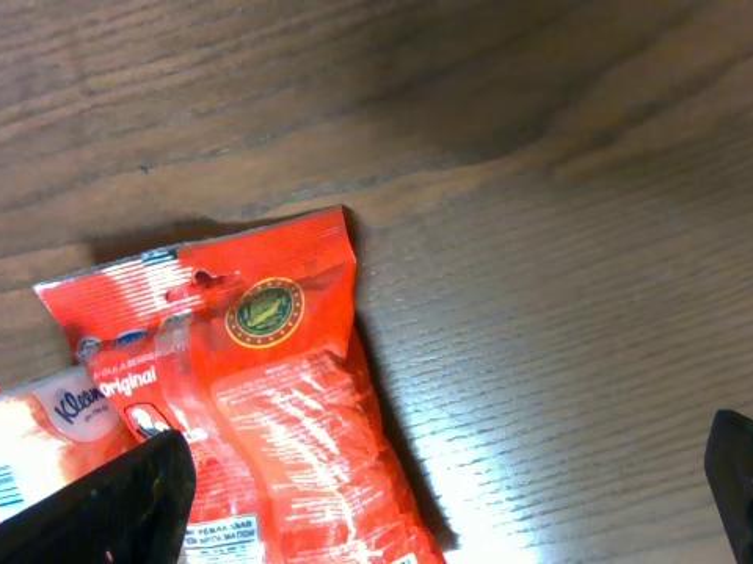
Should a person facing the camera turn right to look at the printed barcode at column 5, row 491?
yes
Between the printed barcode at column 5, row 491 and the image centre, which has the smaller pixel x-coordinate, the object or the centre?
the object
